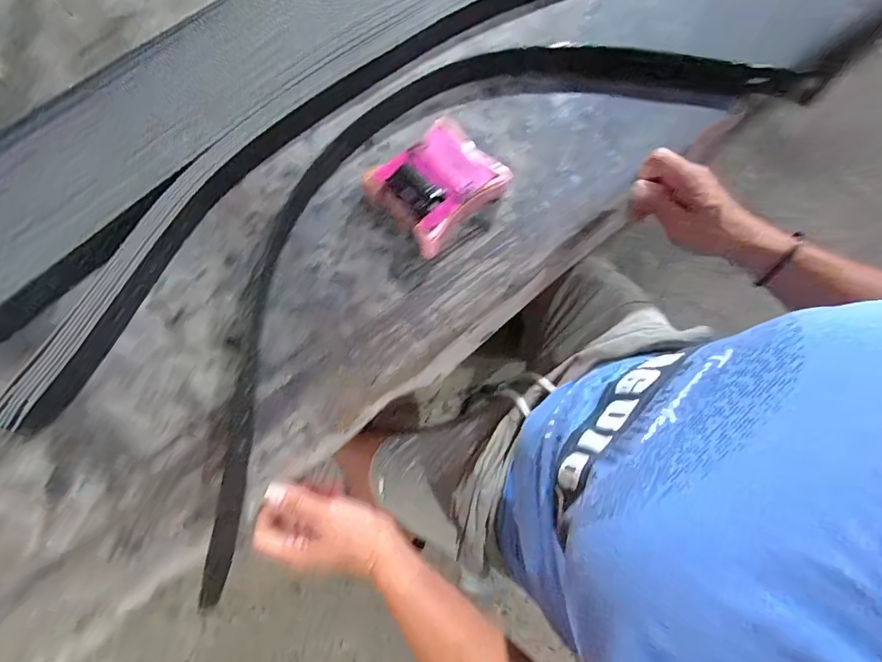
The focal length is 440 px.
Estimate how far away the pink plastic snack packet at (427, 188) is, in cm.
46.9
